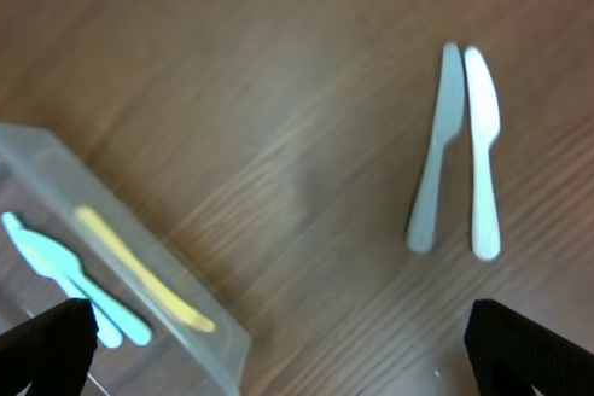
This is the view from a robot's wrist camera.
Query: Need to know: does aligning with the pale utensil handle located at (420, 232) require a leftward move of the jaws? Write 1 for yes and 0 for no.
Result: 0
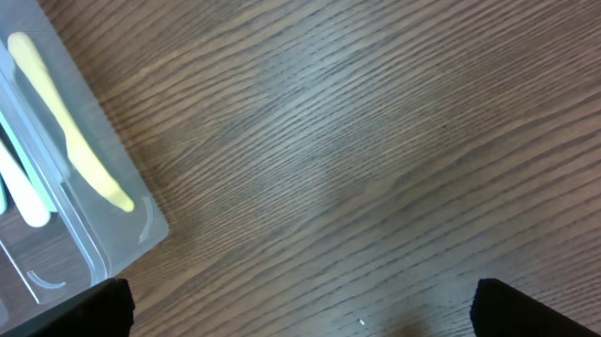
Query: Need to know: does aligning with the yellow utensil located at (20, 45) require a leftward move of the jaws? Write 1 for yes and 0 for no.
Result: 1
